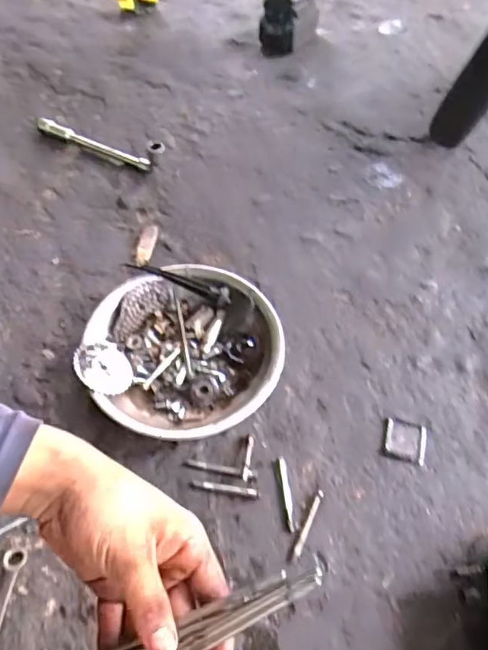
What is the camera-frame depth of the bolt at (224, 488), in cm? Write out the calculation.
Edges: (189, 484), (259, 494)
Physical size across the view ≈ 6.8 cm
Apparent size = √((259 − 189)² + (494 − 484)²) = 71 px
Focal length ≈ 530 px
Depth = focal length × physical size ÷ apparent size = 530 × 6.8 ÷ 71 = 50.8 cm
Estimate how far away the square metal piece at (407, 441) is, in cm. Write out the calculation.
Edges: (383, 437), (426, 448)
Physical size across the view ≈ 4.5 cm
Apparent size = √((426 − 383)² + (448 − 437)²) = 44 px
Depth = focal length × physical size ÷ apparent size = 530 × 4.5 ÷ 44 = 54.2 cm
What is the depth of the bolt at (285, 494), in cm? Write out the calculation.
Edges: (280, 456), (293, 532)
Physical size across the view ≈ 7.3 cm
Apparent size = √((293 − 280)² + (532 − 456)²) = 77 px
Depth = focal length × physical size ÷ apparent size = 530 × 7.3 ÷ 77 = 50.2 cm
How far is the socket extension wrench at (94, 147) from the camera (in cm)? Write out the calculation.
Edges: (37, 123), (152, 168)
Physical size across the view ≈ 18.7 cm
Apparent size = √((152 − 37)² + (168 − 123)²) = 123 px
Depth = focal length × physical size ÷ apparent size = 530 × 18.7 ÷ 123 = 80.6 cm
